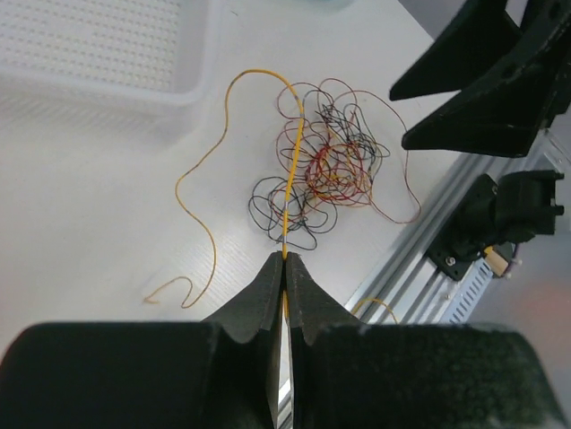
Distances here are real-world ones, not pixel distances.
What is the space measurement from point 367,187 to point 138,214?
1.071 feet

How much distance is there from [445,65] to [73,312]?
43.1 centimetres

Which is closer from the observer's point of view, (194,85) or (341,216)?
(194,85)

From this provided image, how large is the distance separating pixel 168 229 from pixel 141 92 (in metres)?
0.162

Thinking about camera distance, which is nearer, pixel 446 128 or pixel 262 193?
pixel 446 128

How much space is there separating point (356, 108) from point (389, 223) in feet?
0.630

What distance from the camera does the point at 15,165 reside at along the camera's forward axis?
0.396 metres

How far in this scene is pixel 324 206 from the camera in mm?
507

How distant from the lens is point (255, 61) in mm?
529

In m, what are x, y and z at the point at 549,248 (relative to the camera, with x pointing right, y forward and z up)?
(0.492, 0.650, -0.062)

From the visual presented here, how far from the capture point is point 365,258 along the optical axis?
50.9cm

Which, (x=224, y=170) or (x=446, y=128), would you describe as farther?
(x=224, y=170)

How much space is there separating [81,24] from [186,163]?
0.688 feet

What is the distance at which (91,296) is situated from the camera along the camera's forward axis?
0.388 m

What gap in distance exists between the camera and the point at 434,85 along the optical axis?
0.273 metres

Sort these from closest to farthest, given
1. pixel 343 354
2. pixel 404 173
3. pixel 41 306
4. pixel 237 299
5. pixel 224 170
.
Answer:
1. pixel 343 354
2. pixel 237 299
3. pixel 41 306
4. pixel 224 170
5. pixel 404 173

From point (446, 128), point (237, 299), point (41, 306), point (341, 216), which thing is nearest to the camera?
point (237, 299)

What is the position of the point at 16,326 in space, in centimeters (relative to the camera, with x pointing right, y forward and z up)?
(-28.3, 36.1, -11.7)

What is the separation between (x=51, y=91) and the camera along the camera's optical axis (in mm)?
405

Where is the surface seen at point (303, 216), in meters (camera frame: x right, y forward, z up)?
(0.022, 0.491, -0.004)

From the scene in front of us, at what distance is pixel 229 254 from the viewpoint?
1.466 feet

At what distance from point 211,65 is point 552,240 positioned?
0.678 metres

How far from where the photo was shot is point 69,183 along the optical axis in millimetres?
409
